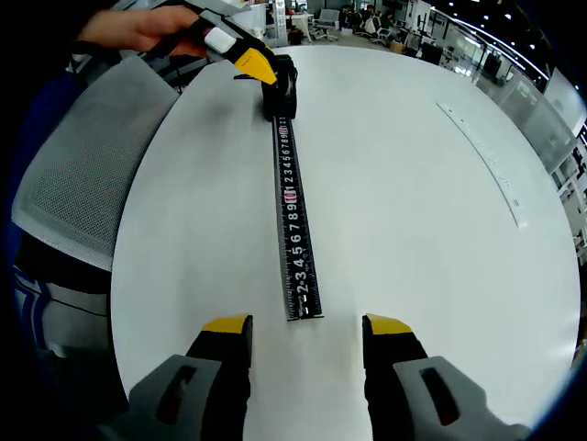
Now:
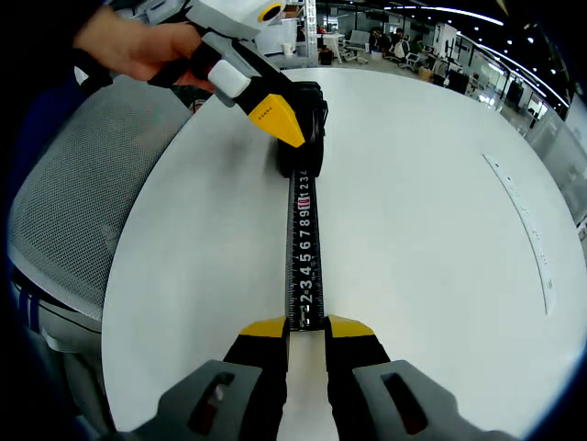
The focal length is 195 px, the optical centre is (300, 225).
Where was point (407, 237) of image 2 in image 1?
[366, 152]
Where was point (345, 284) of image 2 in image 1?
[322, 181]
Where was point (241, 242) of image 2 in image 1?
[241, 167]
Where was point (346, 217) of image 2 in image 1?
[317, 142]
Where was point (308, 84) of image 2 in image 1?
[281, 56]
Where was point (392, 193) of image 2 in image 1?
[352, 127]
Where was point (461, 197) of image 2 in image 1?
[413, 129]
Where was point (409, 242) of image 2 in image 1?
[368, 155]
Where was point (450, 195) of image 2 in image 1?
[403, 128]
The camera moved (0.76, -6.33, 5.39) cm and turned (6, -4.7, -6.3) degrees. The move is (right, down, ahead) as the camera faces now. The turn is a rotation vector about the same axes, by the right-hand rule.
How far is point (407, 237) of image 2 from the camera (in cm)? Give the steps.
Match in image 1: (366, 152)
Lens distortion: too large to triangulate
Depth ~ 15.2 cm
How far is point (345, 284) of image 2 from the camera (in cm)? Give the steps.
Match in image 1: (322, 181)
Lens distortion: small
With the camera's turn undone = (322, 181) rotated by (-6, 4.7, 6.3) degrees = (341, 205)
Disparity in y = 205 - 284 = -79 px
Pixels from centre = 205 - 225 = -20 px
Depth = (focal length * move down - pixels from centre * move ahead) / disparity = (195 * (-6.33) - (-20) * 5.39) / (-79) = (-1234.35 - (-107.8)) / (-79) = -1126.55 / (-79) = 14.3 cm
